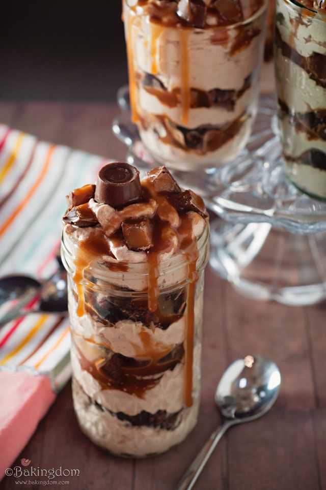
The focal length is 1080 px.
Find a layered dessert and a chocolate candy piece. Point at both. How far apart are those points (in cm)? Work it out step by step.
Layered dessert: pixel (135, 308), depth ~ 49.7 cm
Chocolate candy piece: pixel (118, 185), depth ~ 48.6 cm
Difference across the image ~ 5.7 cm
Depth difference = 49.7 - 48.6 = 1.1 cm
Total distance = sqrt(difference across the image**2 + depth difference**2) = sqrt(5.7**2 + 1.1**2) = 5.8 cm
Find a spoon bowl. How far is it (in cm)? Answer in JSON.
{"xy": [248, 388], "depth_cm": 59.1}
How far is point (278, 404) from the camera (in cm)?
59.8
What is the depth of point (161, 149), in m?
0.616
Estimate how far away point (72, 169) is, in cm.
73.9
